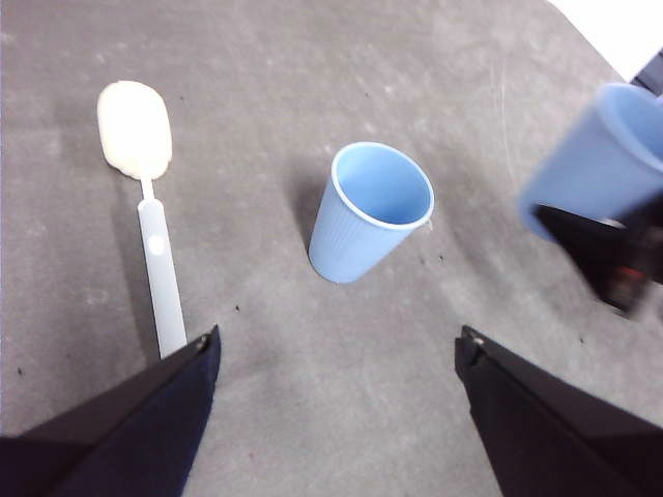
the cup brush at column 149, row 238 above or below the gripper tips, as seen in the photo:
above
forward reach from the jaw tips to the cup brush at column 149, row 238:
22.6 cm
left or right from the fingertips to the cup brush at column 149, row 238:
left
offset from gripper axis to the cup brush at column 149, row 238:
left: 14.5 cm / down: 4.7 cm
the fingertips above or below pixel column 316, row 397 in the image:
above
